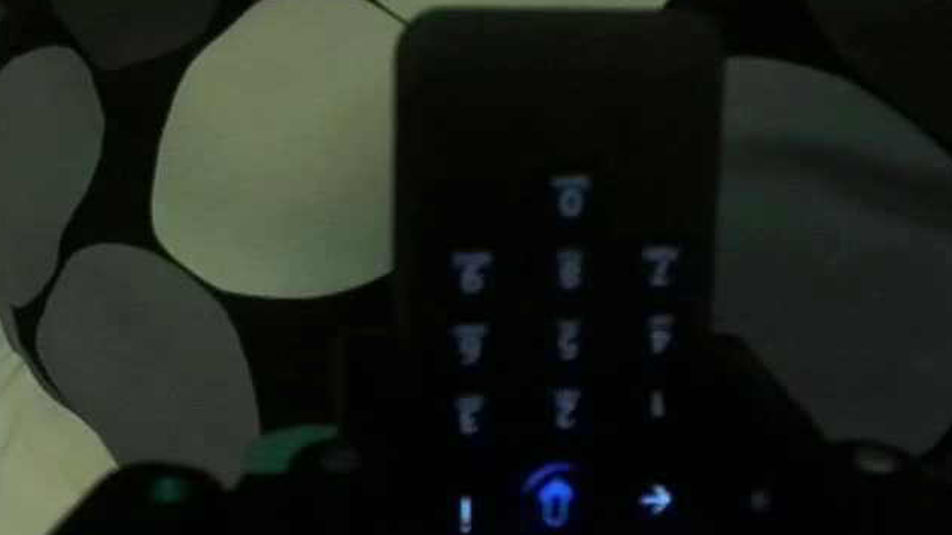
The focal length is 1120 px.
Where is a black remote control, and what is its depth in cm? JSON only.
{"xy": [558, 108], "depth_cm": 14.6}
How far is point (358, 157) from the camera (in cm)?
30.4
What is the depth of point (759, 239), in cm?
27.7
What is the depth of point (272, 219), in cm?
31.4
